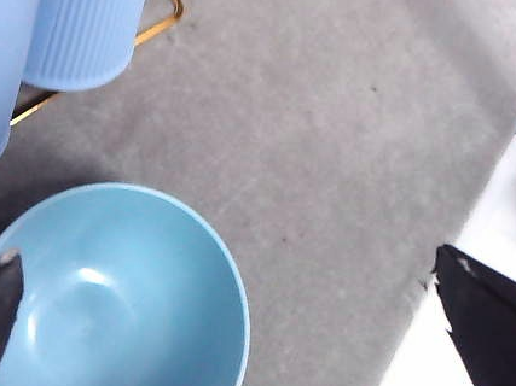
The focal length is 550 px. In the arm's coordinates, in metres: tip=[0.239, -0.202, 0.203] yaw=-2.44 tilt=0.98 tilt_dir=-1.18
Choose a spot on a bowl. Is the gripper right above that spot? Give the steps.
Bowl: pixel (131, 332)
Spot straight below the gripper: (81, 376)
Error right in the picture: about 0.020 m
Error up in the picture: about 0.021 m
Picture right, in the arm's axes = (cos(yaw), sin(yaw)) = (cos(-2.44), sin(-2.44)) = (-0.764, -0.645)
Picture up, in the arm's axes = (-sin(yaw), cos(yaw)) = (0.645, -0.764)
Move = error right * picture right + error up * picture up = 0.020 * (-0.764, -0.645) + 0.021 * (0.645, -0.764) = (-0.002, -0.029) m
Goal = tip + move = (0.239, -0.202) + (-0.002, -0.029) = (0.237, -0.231) m
Distance to move = sqrt((-0.002)^2 + (-0.029)^2) = 0.029 m
Lined up (within 0.02 m)? 0.029 >= 0.02, so no
